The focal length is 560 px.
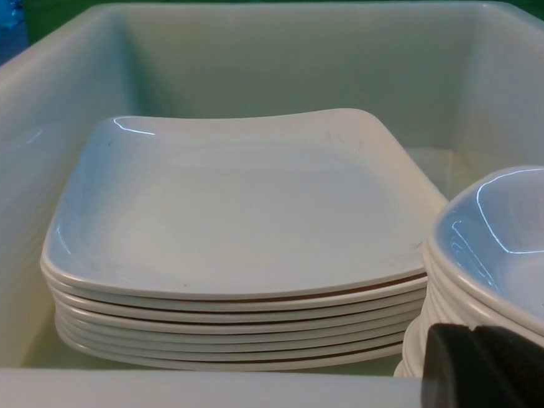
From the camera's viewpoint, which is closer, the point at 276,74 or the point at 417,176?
the point at 417,176

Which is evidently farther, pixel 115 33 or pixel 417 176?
pixel 115 33

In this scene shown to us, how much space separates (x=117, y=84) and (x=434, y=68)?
0.298 metres

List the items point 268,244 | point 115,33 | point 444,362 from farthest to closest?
1. point 115,33
2. point 268,244
3. point 444,362

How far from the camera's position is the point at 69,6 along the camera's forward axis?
60.1cm

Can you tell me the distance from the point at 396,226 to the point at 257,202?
0.095 metres

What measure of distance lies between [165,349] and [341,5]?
1.202 feet

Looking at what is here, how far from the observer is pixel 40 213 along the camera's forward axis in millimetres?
370

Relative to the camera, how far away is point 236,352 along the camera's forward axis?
0.961 feet

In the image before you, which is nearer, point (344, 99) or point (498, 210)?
point (498, 210)

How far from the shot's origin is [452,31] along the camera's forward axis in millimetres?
518

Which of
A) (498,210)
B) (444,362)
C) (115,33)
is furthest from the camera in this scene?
(115,33)

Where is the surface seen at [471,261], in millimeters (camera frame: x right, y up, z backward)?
(77, -22, -218)

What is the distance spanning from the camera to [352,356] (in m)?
0.302

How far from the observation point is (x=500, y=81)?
0.468 meters

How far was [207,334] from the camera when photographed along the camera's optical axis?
28.6cm

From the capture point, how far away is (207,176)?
0.414 m

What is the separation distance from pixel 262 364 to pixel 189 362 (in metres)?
0.038

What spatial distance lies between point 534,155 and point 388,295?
0.190m

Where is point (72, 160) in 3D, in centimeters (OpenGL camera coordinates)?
(-15.0, 3.3, -42.3)

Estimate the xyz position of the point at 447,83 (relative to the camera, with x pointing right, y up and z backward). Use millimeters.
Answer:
(167, 114, -541)

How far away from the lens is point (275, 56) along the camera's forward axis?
0.536m

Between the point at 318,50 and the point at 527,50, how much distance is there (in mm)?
183
